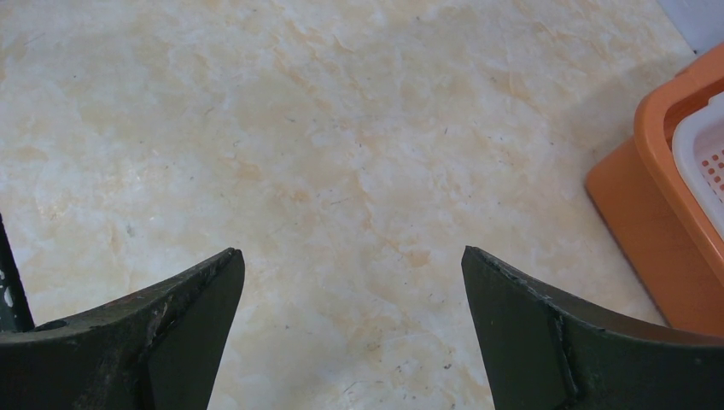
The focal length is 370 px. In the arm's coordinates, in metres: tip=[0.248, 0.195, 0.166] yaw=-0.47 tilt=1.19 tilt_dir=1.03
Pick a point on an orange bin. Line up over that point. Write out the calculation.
Orange bin: pixel (656, 221)
Going straight down, the gripper lands at: (321, 292)
Offset right in the picture ~ 0.251 m
Offset up in the picture ~ 0.053 m
Picture right, in the arm's axes = (cos(yaw), sin(yaw)) = (cos(-0.47), sin(-0.47)) = (0.892, -0.453)
Picture up, in the arm's axes = (-sin(yaw), cos(yaw)) = (0.453, 0.892)
Move = offset right * picture right + offset up * picture up = 0.251 * (0.892, -0.453) + 0.053 * (0.453, 0.892) = (0.248, -0.066) m
Target = tip + move = (0.248, 0.195) + (0.248, -0.066) = (0.496, 0.129) m
Distance to move = sqrt(0.248**2 + (-0.066)**2) = 0.257 m
Lined up before the move (within 0.02 m)? 0.257 >= 0.02, so no
